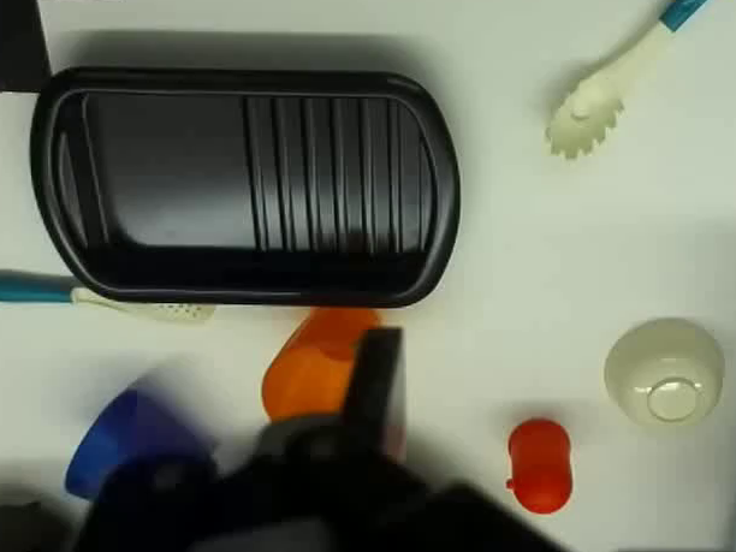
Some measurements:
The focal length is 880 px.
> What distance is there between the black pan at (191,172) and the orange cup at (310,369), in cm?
~15 cm
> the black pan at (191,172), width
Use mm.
~148 mm
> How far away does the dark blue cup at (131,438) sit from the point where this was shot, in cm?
~60 cm
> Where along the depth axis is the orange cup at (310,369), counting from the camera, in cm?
~53 cm
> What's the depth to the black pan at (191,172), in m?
~0.55 m
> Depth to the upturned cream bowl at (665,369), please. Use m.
~0.58 m
